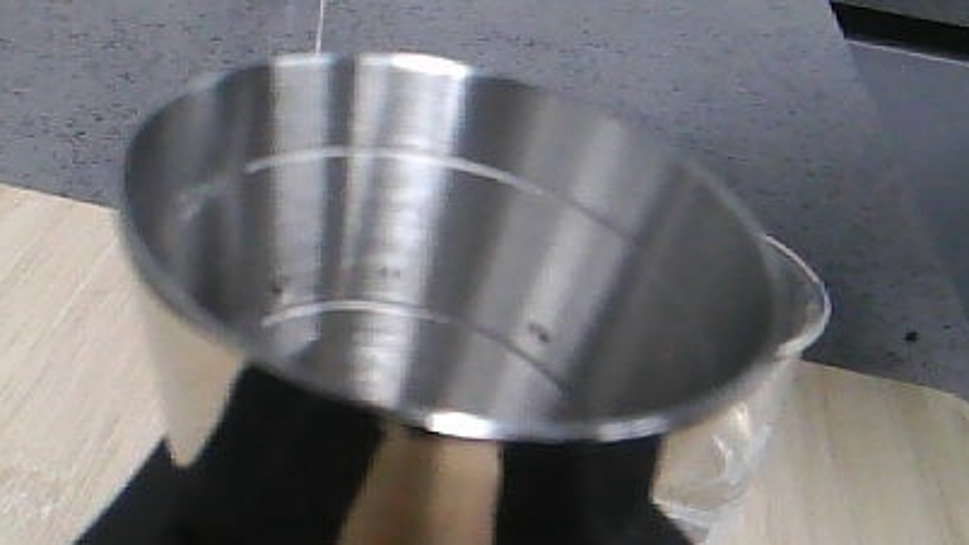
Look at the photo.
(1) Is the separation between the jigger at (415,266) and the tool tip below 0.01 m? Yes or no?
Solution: No.
